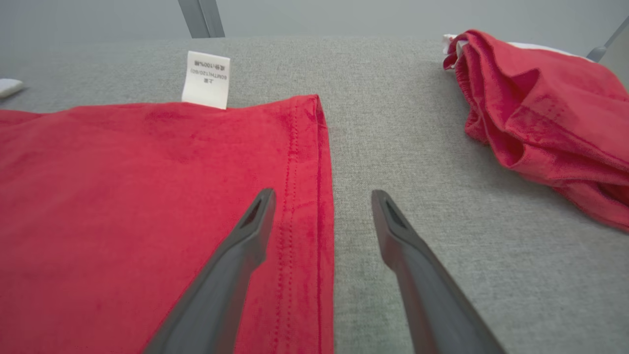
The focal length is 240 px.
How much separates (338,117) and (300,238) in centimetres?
9.4

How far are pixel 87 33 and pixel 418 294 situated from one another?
2.519 ft

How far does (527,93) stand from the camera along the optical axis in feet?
0.37

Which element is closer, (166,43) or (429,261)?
(429,261)

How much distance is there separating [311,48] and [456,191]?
0.638 feet

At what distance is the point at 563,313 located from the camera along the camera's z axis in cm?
10.2

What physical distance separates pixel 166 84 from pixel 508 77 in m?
0.23

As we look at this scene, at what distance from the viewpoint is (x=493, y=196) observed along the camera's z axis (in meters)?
0.14

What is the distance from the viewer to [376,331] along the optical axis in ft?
0.32

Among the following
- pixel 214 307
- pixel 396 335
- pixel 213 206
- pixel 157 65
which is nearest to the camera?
pixel 214 307

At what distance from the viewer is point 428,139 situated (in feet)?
0.53

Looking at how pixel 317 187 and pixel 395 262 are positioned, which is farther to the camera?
pixel 317 187

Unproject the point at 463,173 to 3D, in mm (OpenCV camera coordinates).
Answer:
(90, -2, 145)

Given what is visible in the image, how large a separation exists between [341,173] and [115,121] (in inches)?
5.77

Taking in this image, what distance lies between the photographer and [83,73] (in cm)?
21.5

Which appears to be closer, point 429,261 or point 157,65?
point 429,261

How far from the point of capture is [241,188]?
0.13 meters

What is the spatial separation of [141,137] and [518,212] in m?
0.22

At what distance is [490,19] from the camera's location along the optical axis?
0.52 m

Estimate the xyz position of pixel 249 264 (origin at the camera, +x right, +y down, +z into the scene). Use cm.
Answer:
(-2.1, 2.8, 7.7)

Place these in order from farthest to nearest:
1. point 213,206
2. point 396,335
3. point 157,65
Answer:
1. point 157,65
2. point 213,206
3. point 396,335

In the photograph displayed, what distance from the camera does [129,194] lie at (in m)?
0.13

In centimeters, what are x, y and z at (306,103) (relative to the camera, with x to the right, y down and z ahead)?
(-0.5, -4.6, 15.4)
